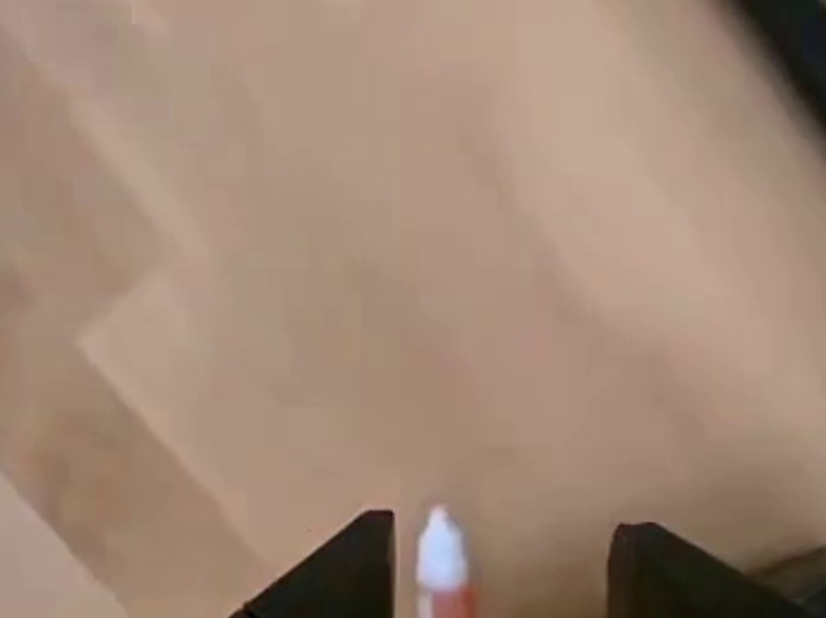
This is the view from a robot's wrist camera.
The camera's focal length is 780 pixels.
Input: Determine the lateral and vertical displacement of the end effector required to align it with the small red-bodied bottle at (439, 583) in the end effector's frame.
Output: left: 0.4 inches, down: 3.7 inches
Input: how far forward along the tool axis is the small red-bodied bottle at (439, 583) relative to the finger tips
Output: 5.4 inches
